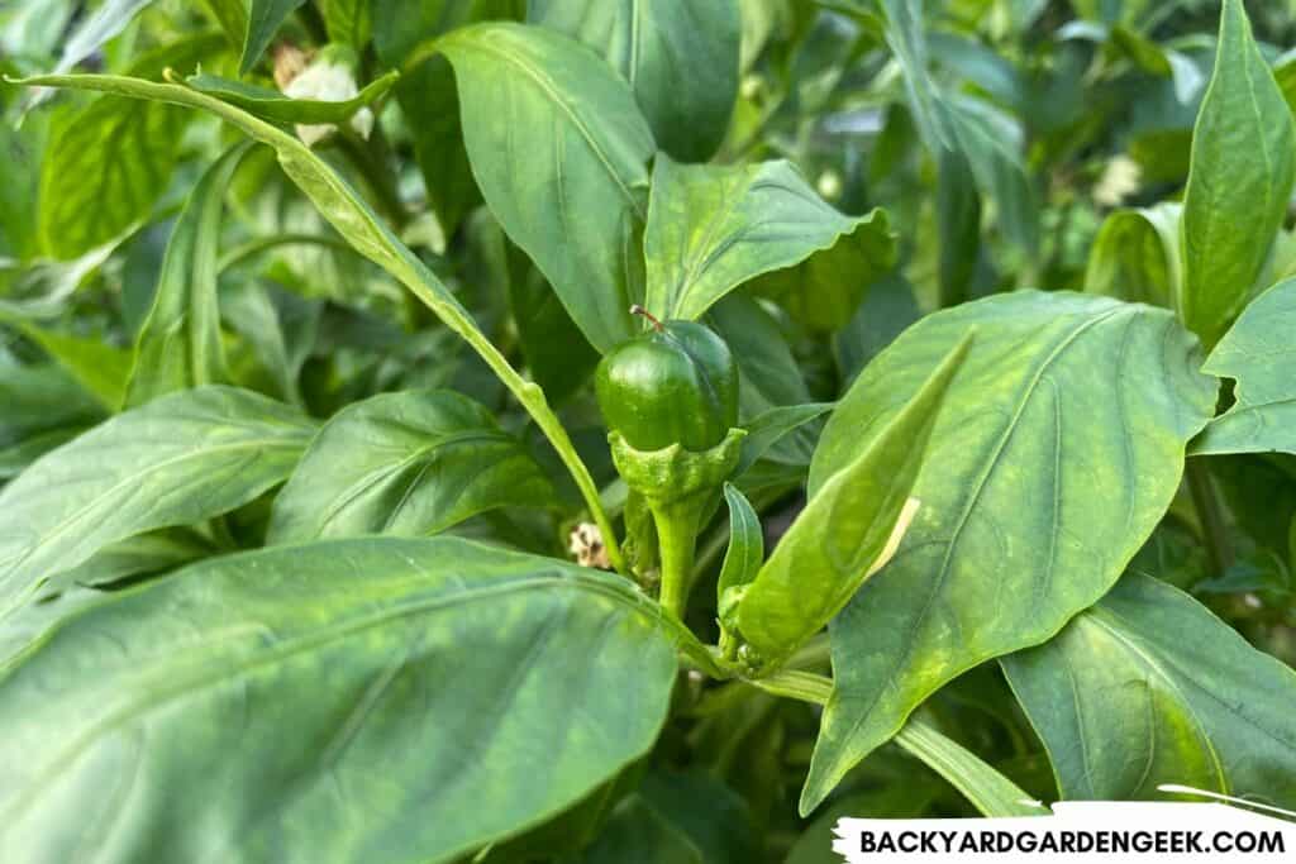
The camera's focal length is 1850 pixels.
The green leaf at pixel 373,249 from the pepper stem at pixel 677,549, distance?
7.7 centimetres
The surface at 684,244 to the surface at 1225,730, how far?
13.4 centimetres
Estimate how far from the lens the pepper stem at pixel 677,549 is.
33.6 centimetres
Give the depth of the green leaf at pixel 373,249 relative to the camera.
33.0 centimetres
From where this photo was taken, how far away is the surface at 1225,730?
31.7 centimetres
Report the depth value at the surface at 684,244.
36.0 centimetres
